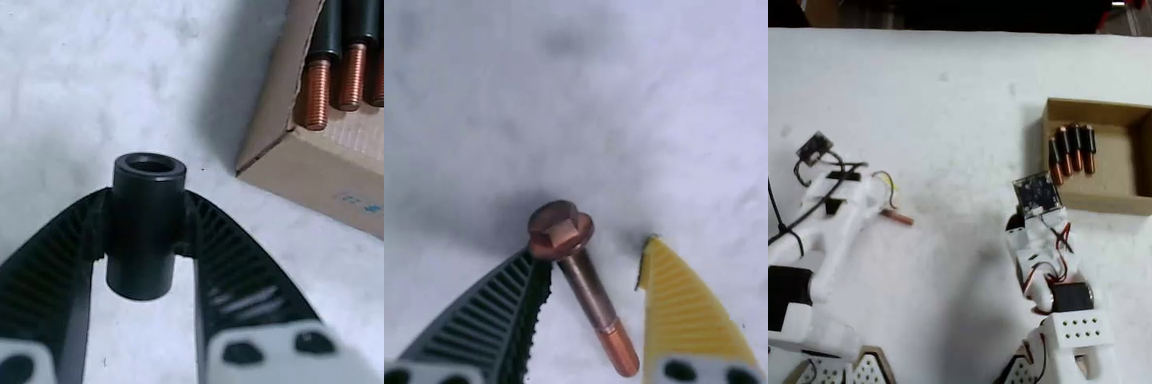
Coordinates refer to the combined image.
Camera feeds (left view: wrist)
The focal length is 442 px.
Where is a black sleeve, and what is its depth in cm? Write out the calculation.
Position in the image: (145, 245)
Edges: (141, 299), (152, 154)
Size in the image = sqrt((152 - 141)^2 + (299 - 154)^2) = 145 px
Real size: about 4.2 cm
Distance = focal length * real size / size in the image = 442 * 4.2 / 145 = 12.8 cm
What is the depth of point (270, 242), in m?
0.180
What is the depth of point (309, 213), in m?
0.187
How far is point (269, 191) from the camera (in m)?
0.187
